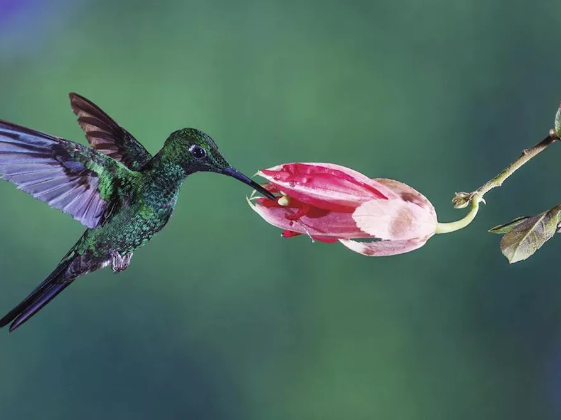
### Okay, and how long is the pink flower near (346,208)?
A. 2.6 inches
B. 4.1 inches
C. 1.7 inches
A

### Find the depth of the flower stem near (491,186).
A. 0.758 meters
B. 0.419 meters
B

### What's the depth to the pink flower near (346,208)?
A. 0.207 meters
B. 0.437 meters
B

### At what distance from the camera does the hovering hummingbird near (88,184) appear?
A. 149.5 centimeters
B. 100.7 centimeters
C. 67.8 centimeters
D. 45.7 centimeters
D

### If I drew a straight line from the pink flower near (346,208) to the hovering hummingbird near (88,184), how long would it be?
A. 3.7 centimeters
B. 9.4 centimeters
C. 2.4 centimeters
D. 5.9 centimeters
B

